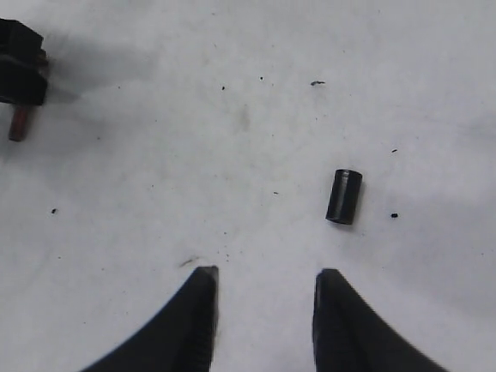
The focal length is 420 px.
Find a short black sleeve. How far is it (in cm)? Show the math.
Location: (344, 196)
Endpoints: (338, 223), (350, 169)
Size in pixels = sqrt((350 - 338)**2 + (223 - 169)**2) = 55 px
Real size ~ 3.6 cm
Depth = focal length * real size / size in pixels = 420 * 3.6 / 55 = 27.5 cm
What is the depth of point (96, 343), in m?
0.29
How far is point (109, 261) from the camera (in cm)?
30.5
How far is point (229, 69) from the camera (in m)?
0.33
